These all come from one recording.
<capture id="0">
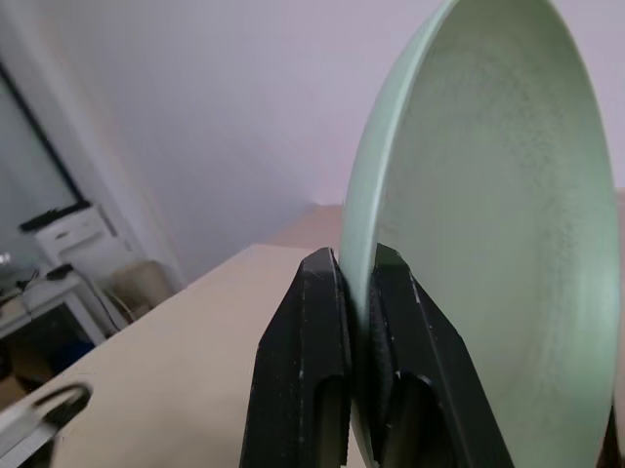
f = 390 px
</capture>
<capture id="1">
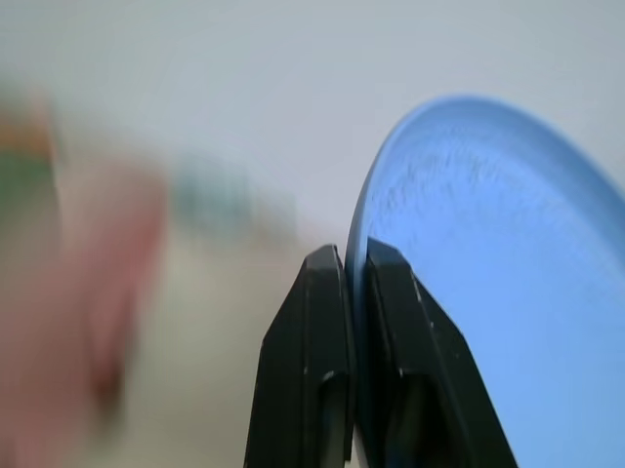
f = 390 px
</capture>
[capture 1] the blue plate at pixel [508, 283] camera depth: 148 mm
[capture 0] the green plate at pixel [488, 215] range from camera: 147 mm
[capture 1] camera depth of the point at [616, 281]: 190 mm
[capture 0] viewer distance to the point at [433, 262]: 122 mm
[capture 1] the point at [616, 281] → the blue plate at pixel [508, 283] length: 87 mm
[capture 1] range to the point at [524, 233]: 165 mm
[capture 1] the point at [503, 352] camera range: 131 mm
